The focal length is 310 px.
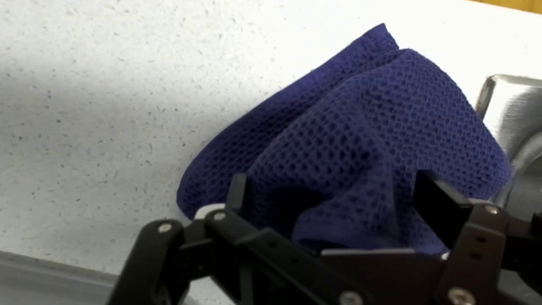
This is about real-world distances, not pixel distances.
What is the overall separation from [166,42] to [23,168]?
5.39 inches

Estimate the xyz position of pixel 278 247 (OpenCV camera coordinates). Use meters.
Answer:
(0.001, 0.028, 0.089)

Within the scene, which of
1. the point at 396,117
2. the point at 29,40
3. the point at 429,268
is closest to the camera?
the point at 429,268

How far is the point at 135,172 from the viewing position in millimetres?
223

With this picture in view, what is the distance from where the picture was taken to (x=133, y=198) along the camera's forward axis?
0.226m

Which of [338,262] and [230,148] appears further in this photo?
[230,148]

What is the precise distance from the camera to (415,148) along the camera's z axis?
0.575 ft

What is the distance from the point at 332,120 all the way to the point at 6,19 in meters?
0.223

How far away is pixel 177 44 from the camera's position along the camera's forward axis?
0.209 metres

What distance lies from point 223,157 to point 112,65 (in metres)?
0.099

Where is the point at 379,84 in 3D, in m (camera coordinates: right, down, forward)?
(0.057, -0.035, 0.167)

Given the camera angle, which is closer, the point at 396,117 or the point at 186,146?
the point at 396,117

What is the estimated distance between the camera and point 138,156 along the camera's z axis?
0.221 metres

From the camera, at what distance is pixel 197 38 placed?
0.684 feet

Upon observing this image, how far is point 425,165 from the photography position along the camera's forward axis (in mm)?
178

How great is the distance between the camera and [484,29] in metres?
0.211

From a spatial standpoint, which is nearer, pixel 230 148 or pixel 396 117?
pixel 396 117

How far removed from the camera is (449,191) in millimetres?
131

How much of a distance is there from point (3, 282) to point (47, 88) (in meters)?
0.145

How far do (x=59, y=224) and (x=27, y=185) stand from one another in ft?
0.117

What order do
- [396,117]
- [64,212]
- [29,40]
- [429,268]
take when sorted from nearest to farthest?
[429,268] → [396,117] → [29,40] → [64,212]

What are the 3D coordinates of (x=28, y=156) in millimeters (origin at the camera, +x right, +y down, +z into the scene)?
(-174, 6, 219)

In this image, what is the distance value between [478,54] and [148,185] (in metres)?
0.251
